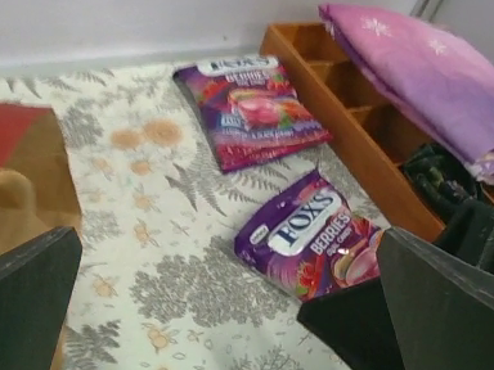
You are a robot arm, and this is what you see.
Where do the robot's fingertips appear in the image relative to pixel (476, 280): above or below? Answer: Above.
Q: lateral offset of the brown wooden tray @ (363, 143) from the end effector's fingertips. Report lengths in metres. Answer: Right 0.135 metres.
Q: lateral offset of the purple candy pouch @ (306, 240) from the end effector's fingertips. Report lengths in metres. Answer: Right 0.063 metres.
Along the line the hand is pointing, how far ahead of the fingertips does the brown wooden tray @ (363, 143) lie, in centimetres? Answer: 28.4 centimetres.
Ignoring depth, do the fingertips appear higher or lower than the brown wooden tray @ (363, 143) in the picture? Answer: Lower.
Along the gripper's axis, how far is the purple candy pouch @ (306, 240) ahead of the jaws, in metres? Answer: 0.155 metres.
